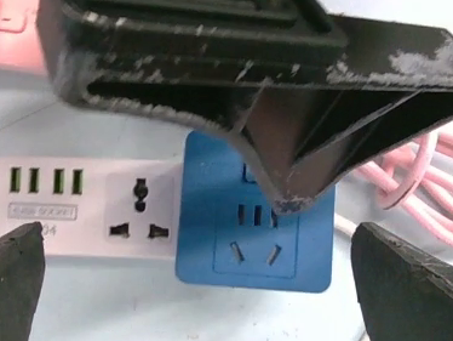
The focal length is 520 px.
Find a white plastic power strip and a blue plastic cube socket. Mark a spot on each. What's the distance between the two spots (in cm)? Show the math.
White plastic power strip: pixel (103, 203), depth ≈ 26.1 cm
Blue plastic cube socket: pixel (246, 246), depth ≈ 19.8 cm
Gap across the image ≈ 6.7 cm
Depth gap = 26.1 - 19.8 = 6.3 cm
Distance = √(gap across the image² + depth gap²) = √(6.7² + 6.3²) = 9.2 cm
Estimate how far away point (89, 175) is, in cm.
26.1
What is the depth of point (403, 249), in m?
0.12
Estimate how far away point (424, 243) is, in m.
0.29
